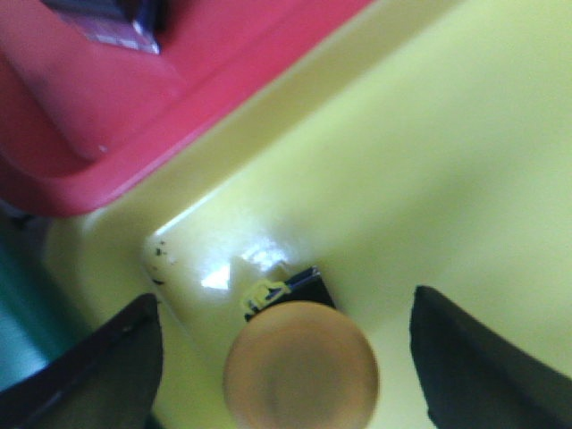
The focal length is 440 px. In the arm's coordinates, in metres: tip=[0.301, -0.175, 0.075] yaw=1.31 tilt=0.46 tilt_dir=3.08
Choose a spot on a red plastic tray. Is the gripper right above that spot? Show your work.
Red plastic tray: pixel (94, 113)
Where the gripper would land: (294, 324)
Offset right in the picture ≈ -0.088 m
Offset up in the picture ≈ 0.078 m
Picture right, in the arm's axes = (cos(yaw), sin(yaw)) = (cos(1.31), sin(1.31)) = (0.258, 0.966)
Picture up, in the arm's axes = (-sin(yaw), cos(yaw)) = (-0.966, 0.258)
Move = offset right * picture right + offset up * picture up = -0.088 * (0.258, 0.966) + 0.078 * (-0.966, 0.258) = (-0.098, -0.065) m
Goal = tip + move = (0.301, -0.175) + (-0.098, -0.065) = (0.203, -0.240) m
Length of the move = sqrt((-0.098)^2 + (-0.065)^2) = 0.118 m
Lined up (within 0.02 m)? 0.118 >= 0.02, so no
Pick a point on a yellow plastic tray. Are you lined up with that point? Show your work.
Yellow plastic tray: pixel (404, 161)
Where the gripper would land: (294, 324)
Offset right in the picture ≈ 0.041 m
Offset up in the picture ≈ 0.053 m
Picture right, in the arm's axes = (cos(yaw), sin(yaw)) = (cos(1.31), sin(1.31)) = (0.258, 0.966)
Picture up, in the arm's axes = (-sin(yaw), cos(yaw)) = (-0.966, 0.258)
Move = offset right * picture right + offset up * picture up = 0.041 * (0.258, 0.966) + 0.053 * (-0.966, 0.258) = (-0.041, 0.053) m
Goal = tip + move = (0.301, -0.175) + (-0.041, 0.053) = (0.260, -0.122) m
Length of the move = sqrt((-0.041)^2 + 0.053^2) = 0.067 m
Lined up (within 0.02 m)? 0.067 >= 0.02, so no
